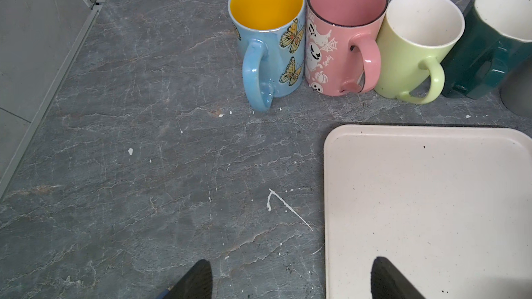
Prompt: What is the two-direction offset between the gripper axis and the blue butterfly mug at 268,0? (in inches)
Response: 1.1 in left / 4.5 in up

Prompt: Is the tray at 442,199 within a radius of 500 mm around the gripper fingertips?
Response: yes

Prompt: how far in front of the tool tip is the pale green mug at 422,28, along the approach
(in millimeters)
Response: approx. 253 mm

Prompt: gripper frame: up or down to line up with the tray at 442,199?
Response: down

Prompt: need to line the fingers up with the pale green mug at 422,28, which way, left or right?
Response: right

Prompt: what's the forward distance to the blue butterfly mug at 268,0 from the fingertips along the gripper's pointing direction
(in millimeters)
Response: approx. 264 mm

